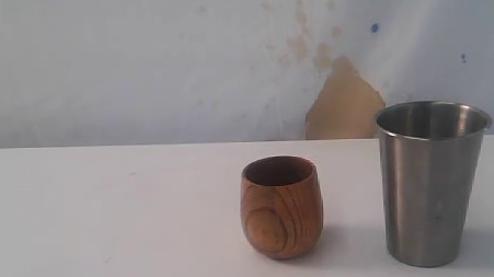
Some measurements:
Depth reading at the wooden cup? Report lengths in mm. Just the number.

429

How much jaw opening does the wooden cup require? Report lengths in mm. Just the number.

69

